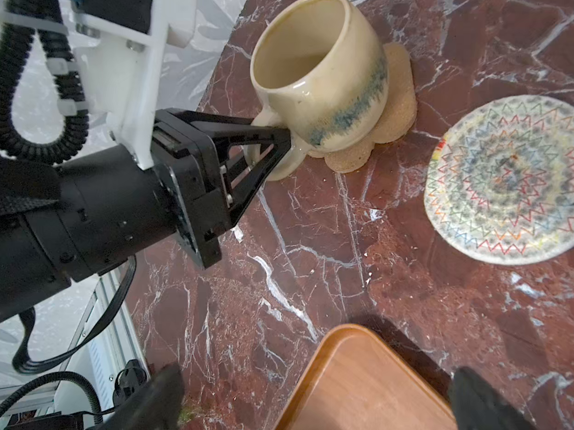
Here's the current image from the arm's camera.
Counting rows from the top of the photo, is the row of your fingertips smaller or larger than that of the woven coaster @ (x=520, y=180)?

larger

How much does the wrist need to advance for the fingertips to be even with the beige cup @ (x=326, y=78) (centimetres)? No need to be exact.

15

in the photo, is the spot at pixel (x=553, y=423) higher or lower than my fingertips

lower

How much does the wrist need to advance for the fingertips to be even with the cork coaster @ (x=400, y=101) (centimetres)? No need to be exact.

21

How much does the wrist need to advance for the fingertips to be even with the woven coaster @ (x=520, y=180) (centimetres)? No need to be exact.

12

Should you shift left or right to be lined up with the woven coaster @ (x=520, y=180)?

right

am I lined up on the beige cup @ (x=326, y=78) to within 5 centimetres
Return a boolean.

false

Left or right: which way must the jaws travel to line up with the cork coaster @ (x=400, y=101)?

right

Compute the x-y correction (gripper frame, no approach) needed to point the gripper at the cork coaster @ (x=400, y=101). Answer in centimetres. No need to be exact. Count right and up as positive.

8, 4

